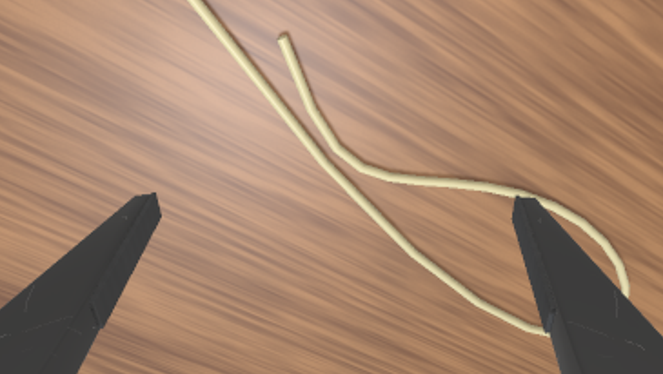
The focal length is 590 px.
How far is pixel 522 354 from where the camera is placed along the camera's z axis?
0.25 meters

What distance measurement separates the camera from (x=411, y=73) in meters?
0.18

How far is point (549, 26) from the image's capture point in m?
0.17

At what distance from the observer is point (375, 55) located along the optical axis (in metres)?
0.18
